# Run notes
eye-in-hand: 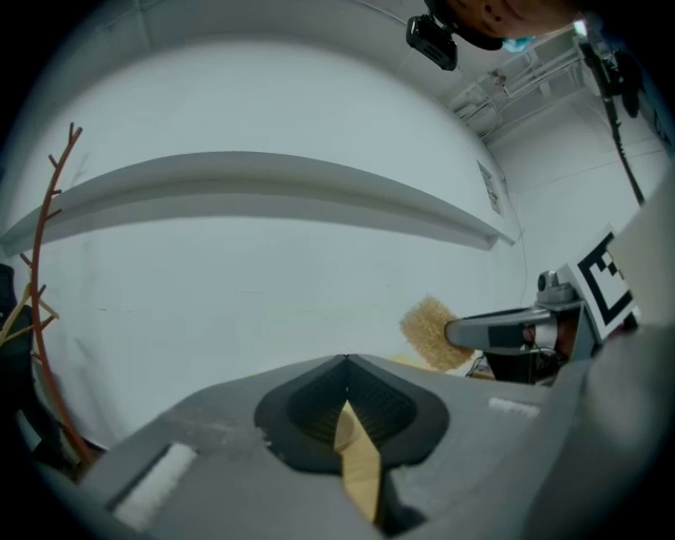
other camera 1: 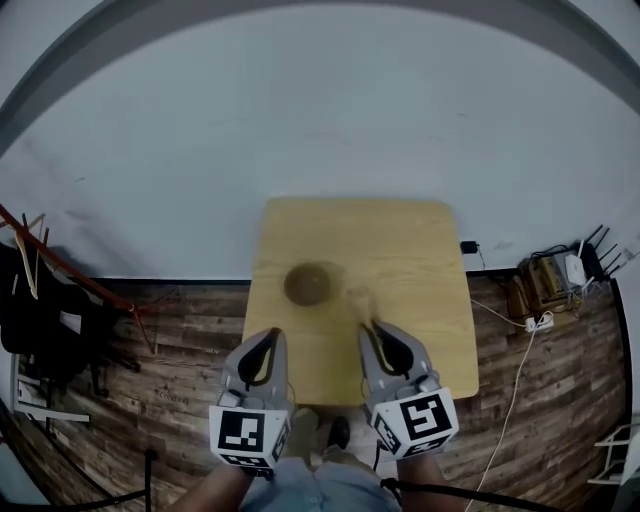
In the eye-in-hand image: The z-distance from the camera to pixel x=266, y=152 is 0.392 metres.
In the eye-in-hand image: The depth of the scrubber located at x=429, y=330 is 0.160 metres.
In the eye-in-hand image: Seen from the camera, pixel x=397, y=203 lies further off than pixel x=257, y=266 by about 0.253 metres.
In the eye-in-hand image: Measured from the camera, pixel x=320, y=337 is 0.567 metres away.
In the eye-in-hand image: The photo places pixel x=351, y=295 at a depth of 0.632 metres.
